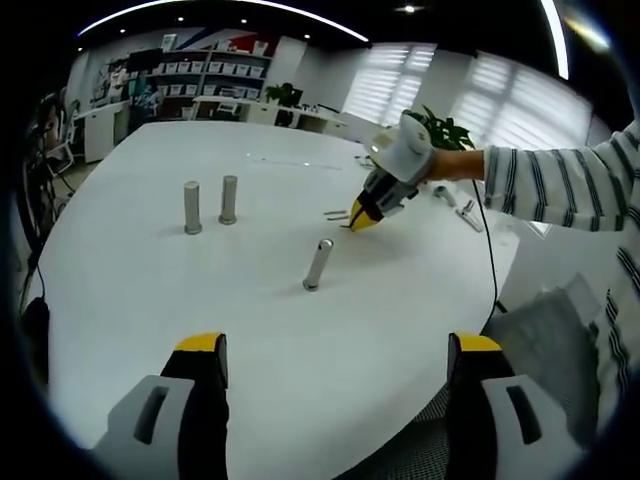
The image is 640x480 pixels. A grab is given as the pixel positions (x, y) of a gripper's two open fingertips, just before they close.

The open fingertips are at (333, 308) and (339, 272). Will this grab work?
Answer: No

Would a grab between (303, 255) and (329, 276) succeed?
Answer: Yes

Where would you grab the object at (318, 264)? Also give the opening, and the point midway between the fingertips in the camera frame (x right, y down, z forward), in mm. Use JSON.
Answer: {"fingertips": [[291, 255], [343, 273]], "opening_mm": 57, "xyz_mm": [-18, 21, 218]}

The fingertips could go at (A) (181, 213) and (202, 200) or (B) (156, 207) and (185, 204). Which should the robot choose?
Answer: A

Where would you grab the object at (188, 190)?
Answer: [[176, 208], [207, 205]]

